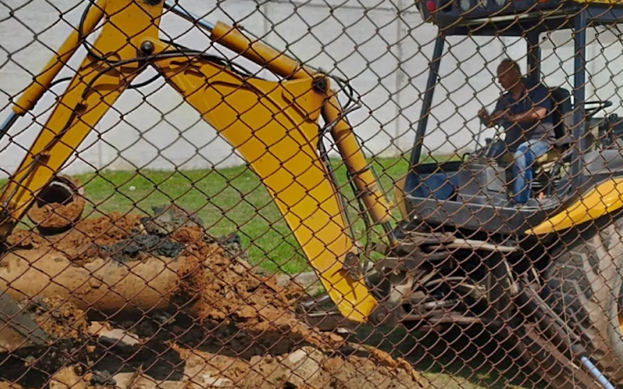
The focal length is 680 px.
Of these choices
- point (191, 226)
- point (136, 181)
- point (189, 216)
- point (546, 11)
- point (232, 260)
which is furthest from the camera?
point (136, 181)

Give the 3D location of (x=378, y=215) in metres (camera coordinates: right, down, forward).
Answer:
(0.35, 0.11, 3.56)

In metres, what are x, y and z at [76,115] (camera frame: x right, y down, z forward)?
(-0.98, -0.33, 2.76)

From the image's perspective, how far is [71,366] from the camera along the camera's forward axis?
11.1ft

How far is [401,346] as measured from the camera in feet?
14.3

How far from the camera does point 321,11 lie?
459 inches

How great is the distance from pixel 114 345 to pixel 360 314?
1.28 m

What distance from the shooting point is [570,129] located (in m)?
3.11

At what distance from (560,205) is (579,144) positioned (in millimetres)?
437

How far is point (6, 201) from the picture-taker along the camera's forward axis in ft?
9.82

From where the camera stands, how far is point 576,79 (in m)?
3.49

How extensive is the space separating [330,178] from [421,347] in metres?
1.61

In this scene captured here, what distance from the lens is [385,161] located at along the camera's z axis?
11.6 m

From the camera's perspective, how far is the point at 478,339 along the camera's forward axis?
13.6 ft

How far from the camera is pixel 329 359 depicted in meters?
3.57

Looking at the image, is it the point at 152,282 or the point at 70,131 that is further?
the point at 152,282

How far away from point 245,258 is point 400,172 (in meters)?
5.58

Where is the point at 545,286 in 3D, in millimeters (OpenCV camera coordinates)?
(1220, 480, 3615)

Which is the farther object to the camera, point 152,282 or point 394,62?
point 394,62

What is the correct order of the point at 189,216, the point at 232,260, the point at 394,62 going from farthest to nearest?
the point at 394,62, the point at 232,260, the point at 189,216

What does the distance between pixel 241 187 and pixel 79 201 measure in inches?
210

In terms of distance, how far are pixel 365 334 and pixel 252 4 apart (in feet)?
26.0
